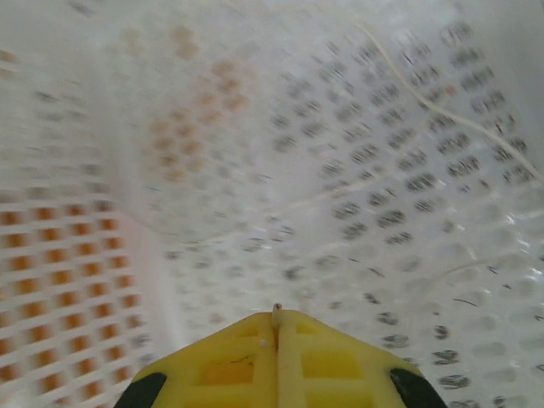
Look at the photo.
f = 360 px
Seen from the camera, the point at 383,266 lies at a depth of 147 mm.
From where the picture was taken, the point at 475,153 is about 131 mm away.
The distance from the camera to the point at 455,203 comes out to 135 mm.
The point at 35,131 is at a depth of 177 mm.
The depth of the point at 445,173 is 136 mm.
Looking through the camera, the point at 536,291 is about 126 mm away.
